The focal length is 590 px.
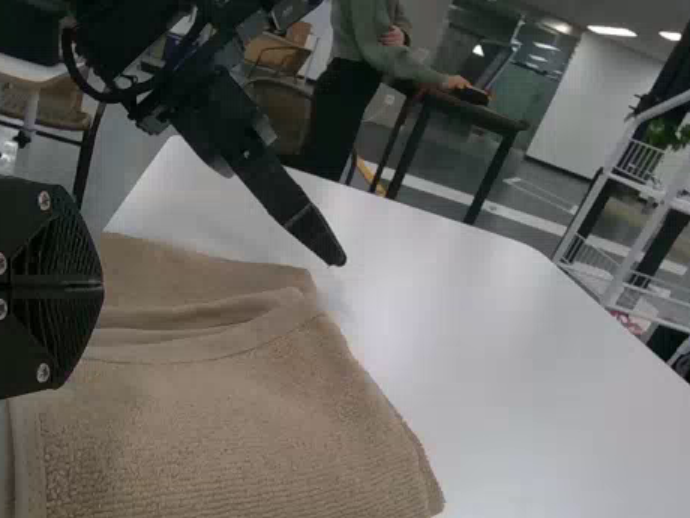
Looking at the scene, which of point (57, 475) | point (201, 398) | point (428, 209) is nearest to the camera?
point (57, 475)

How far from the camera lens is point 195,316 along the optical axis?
1.059 ft

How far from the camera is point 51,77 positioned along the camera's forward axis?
3.869 ft

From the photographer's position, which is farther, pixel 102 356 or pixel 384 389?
pixel 384 389

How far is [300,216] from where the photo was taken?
0.40 m

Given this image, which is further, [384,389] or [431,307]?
[431,307]

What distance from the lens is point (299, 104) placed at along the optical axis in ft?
8.64

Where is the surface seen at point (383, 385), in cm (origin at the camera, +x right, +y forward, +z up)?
(2.6, 41.1, -8.8)

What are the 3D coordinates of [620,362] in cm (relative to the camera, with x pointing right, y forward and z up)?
(28.2, 62.4, -10.7)

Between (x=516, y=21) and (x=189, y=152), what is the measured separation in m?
6.63

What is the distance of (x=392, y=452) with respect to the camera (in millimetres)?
266

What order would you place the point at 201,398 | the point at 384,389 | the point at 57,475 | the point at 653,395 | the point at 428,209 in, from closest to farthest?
the point at 57,475
the point at 201,398
the point at 384,389
the point at 653,395
the point at 428,209

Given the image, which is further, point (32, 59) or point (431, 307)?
point (32, 59)

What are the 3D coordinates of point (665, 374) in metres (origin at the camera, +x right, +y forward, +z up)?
(0.333, 0.636, -0.122)

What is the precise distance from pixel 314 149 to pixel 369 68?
38.4 centimetres

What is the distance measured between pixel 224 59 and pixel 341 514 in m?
0.34

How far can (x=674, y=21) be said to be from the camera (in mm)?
6280

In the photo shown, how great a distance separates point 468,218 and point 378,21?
2.462ft

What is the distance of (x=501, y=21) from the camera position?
21.667 feet

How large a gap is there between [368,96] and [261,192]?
192.2 centimetres

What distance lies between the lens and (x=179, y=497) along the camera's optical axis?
0.687 ft

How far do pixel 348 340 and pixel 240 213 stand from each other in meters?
0.23

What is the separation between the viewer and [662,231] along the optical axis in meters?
2.20
